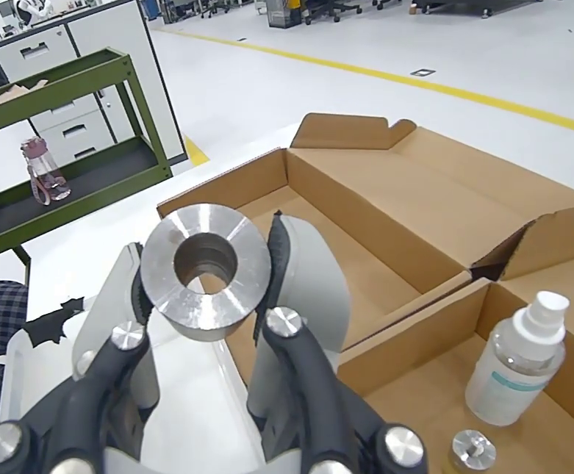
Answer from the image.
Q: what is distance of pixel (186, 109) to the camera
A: 2.70 meters.
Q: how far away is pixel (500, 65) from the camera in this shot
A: 2.40 meters.
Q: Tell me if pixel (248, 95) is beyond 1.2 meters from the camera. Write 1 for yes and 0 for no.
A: 1
